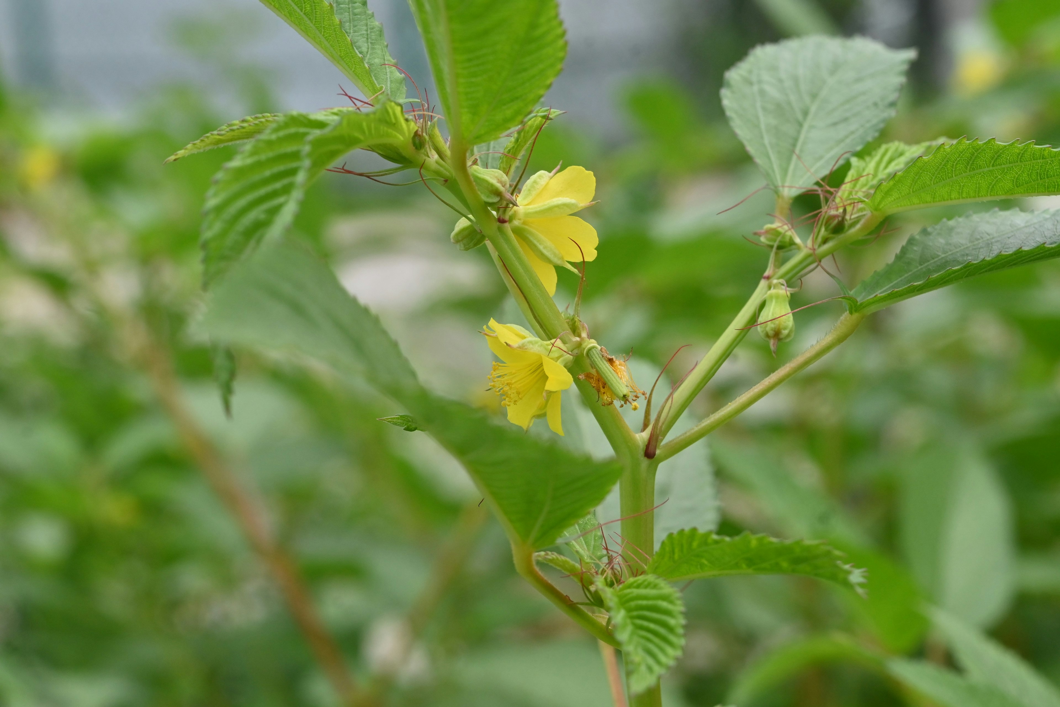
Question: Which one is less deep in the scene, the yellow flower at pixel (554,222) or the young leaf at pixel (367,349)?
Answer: The young leaf is nearer the lens.

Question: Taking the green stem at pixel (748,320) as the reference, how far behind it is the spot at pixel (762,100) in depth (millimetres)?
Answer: Close to 45 millimetres.

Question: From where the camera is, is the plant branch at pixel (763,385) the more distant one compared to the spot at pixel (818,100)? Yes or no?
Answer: No.

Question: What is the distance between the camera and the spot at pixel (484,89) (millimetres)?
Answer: Roughly 199 millimetres from the viewpoint.

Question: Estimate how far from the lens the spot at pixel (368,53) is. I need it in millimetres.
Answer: The depth is 218 millimetres.

